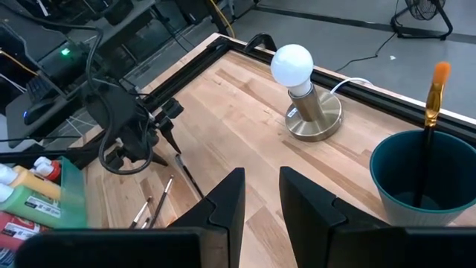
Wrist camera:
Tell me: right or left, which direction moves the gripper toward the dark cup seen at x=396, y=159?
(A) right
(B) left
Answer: (A) right
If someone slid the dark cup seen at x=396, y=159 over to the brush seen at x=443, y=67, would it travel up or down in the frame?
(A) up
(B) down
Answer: (A) up
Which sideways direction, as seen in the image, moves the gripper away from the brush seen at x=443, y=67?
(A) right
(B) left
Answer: (B) left
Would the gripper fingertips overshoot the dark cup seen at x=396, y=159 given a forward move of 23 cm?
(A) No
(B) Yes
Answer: (B) Yes
